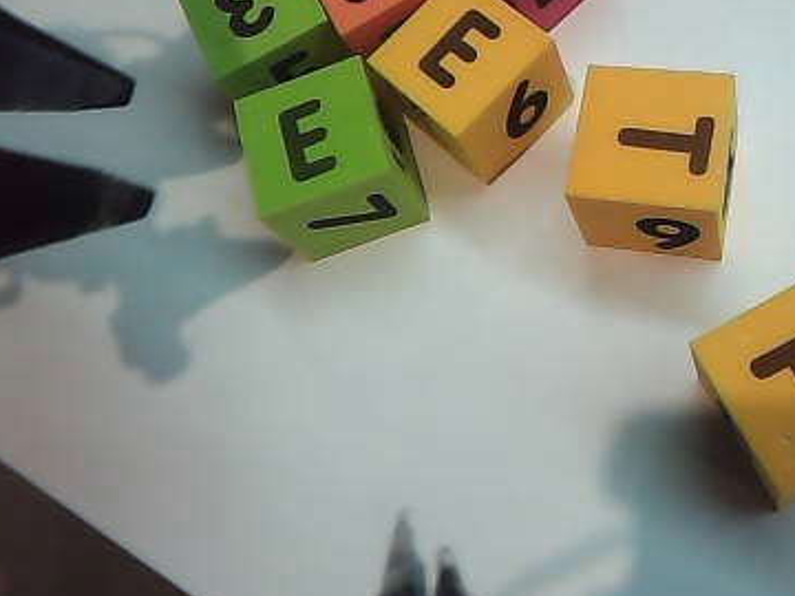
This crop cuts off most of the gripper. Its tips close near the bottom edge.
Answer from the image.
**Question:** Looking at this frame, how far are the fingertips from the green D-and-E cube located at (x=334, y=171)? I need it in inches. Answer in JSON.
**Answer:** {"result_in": 11}

